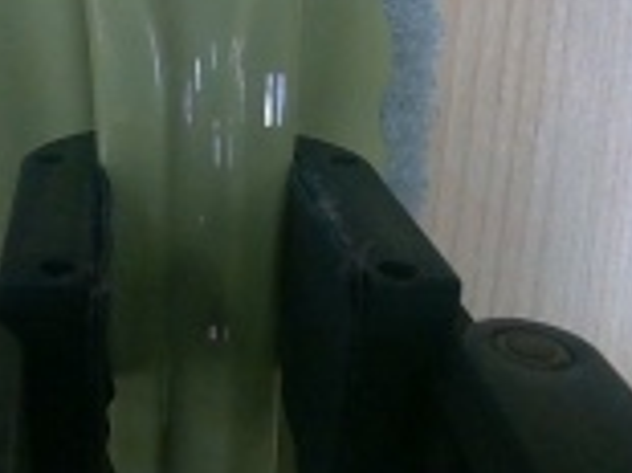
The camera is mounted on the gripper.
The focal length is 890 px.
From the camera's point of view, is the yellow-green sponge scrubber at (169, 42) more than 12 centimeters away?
no
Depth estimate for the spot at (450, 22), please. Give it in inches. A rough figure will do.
around 8 inches
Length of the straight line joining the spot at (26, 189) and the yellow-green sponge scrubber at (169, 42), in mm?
around 23 millimeters
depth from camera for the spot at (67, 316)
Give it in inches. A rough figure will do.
around 3 inches
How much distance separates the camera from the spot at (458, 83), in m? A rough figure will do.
around 0.21 meters
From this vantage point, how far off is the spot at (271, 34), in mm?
around 99 millimeters
